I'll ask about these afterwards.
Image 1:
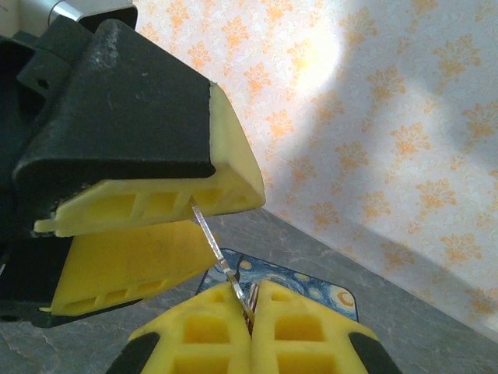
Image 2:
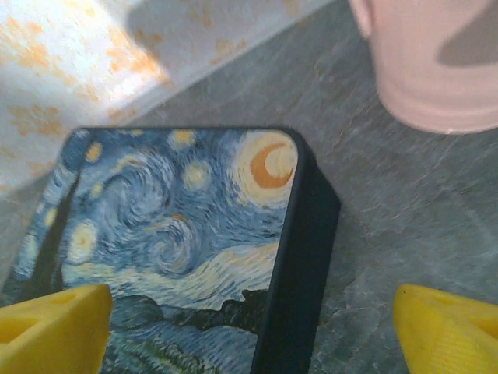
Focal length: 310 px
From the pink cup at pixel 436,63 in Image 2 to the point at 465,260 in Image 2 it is 9.3 centimeters.
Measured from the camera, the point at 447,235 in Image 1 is 48.0 centimeters away.
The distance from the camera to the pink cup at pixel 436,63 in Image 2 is 12.7 centimeters.
